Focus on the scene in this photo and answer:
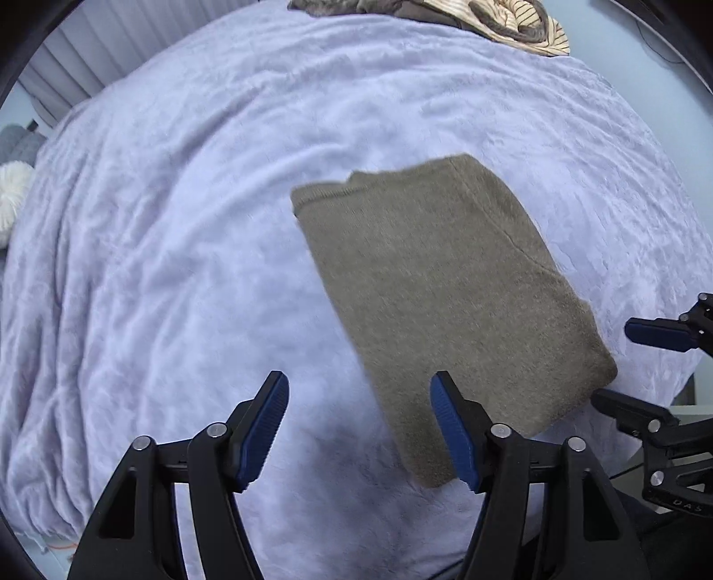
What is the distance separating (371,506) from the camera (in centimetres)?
19.7

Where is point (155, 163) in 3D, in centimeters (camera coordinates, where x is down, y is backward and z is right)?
(-22.9, -31.4, -33.3)

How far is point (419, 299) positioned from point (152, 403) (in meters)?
0.32

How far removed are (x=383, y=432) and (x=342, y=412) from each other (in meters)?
0.04

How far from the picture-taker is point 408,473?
0.662 feet

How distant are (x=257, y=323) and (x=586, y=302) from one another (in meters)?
0.33

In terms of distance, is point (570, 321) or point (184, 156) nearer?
point (570, 321)

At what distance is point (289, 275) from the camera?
0.813 ft

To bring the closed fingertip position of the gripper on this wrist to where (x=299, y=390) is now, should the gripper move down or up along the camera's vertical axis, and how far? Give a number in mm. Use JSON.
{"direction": "down", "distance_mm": 42}

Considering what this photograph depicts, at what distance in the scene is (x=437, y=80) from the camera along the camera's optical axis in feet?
0.88

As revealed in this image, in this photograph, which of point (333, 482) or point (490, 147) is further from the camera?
point (490, 147)

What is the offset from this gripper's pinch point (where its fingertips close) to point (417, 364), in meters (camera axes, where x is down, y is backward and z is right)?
(0.017, -0.092, 0.050)

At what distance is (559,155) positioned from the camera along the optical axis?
0.24 m

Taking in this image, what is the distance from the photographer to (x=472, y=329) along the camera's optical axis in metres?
0.22

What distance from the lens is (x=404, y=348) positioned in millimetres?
227

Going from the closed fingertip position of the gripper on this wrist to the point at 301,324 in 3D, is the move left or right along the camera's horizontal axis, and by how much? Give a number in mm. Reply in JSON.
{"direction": "left", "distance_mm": 50}

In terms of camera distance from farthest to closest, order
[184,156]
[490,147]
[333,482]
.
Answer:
[184,156] > [490,147] > [333,482]

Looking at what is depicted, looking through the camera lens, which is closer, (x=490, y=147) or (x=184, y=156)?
(x=490, y=147)

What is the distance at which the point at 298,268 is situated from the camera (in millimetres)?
248

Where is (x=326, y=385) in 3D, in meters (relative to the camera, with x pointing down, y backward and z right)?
(0.071, -0.228, -0.027)

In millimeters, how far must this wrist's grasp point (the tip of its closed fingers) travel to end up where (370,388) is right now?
101

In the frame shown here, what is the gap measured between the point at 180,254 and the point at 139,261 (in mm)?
74

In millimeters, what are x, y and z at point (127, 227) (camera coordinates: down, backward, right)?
(-107, -274, -326)

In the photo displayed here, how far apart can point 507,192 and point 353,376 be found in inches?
9.39

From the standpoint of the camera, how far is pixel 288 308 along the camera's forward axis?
24.3 centimetres

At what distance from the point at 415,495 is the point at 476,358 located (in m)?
0.13

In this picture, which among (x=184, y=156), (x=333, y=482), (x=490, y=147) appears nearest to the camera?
(x=333, y=482)
